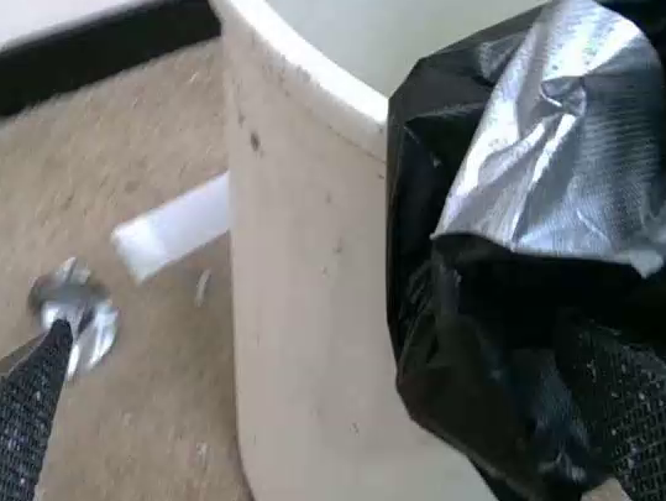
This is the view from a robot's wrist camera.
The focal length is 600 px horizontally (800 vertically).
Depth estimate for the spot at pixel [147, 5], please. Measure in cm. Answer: 58.6 cm
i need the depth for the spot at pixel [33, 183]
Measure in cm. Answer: 50.2 cm
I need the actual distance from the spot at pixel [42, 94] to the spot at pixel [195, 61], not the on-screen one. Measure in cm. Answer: 15.7 cm
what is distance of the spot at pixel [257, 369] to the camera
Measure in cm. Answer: 30.2 cm
